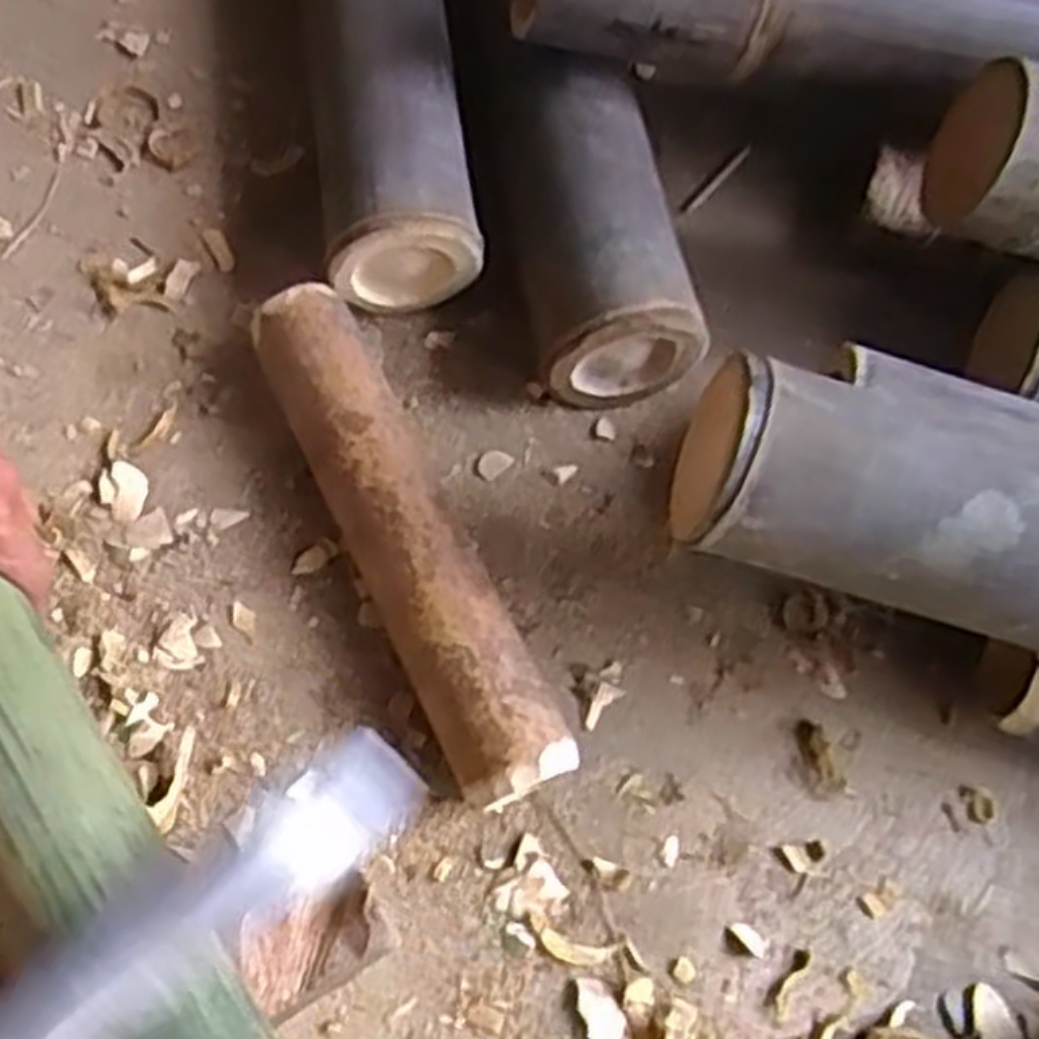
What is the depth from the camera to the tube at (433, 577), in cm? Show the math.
Edge pixels: (280, 290), (530, 790)
Actual size parallel to the image plane: about 26.1 cm
Size in pixels = sqrt((530 - 280)^2 + (790 - 290)^2) = 559 px
Focal length: about 1130 px
Distance from the camera = focal length * actual size / size in pixels = 1130 * 26.1 / 559 = 52.8 cm
